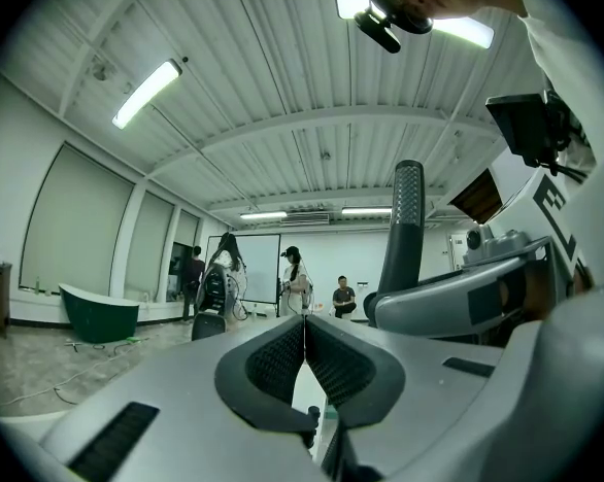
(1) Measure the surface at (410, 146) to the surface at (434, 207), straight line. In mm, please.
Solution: The distance is about 2651 mm.
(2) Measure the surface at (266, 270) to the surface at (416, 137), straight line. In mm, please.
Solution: The distance is about 3696 mm.
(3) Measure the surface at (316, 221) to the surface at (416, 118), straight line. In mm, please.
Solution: The distance is about 3756 mm.
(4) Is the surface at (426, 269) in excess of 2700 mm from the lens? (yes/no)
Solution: Yes
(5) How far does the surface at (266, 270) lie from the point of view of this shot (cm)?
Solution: About 258.0 cm from the camera.
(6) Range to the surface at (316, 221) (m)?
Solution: 4.982 m or so.
